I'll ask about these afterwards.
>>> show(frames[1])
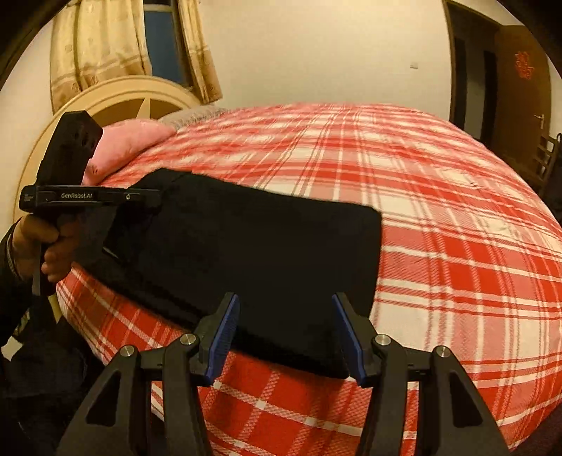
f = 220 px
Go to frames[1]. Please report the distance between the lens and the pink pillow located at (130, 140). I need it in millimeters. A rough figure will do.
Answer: 674
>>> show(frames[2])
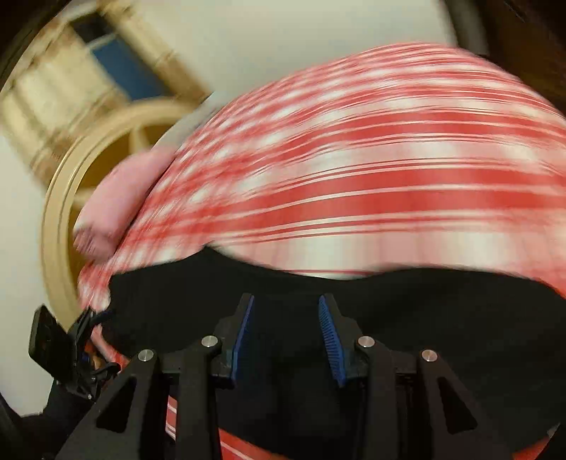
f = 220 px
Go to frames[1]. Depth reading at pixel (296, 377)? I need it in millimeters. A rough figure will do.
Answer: 133
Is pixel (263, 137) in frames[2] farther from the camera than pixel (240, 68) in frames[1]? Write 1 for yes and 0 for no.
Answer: 0
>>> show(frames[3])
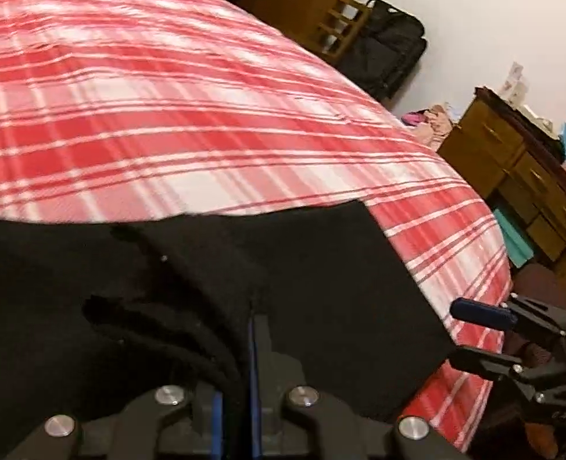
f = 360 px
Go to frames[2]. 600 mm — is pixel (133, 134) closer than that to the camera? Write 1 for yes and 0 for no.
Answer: 0
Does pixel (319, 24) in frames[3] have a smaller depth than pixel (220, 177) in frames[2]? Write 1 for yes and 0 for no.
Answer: 0
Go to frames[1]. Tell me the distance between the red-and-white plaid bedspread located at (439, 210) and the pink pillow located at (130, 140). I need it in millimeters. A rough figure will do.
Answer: 1039
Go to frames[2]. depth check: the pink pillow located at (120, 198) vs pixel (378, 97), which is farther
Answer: pink pillow located at (120, 198)
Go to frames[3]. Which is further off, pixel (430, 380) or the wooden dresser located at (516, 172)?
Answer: wooden dresser located at (516, 172)
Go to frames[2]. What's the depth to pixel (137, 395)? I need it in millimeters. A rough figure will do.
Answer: 45
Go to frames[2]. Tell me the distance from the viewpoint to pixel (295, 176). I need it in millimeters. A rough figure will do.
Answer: 329
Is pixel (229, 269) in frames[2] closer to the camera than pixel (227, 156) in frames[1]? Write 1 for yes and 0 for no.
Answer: 1
